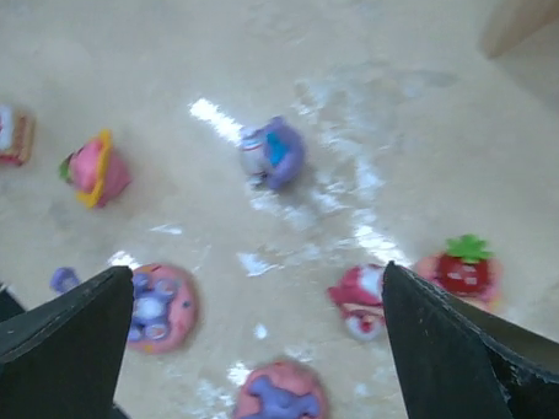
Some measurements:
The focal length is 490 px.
Q: I'd like to know the distance between the surface at column 376, row 187 and the surface at column 28, row 275. In inches, please. Answer in JSON.
A: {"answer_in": 10.7}
Q: Compute the depth of the surface at column 209, row 105 in camera coordinates. In inches, please. Answer in JSON.
A: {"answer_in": 14.7}
Q: Find the depth of the surface at column 444, row 194. In inches, please. Answer in JSON.
A: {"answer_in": 13.3}
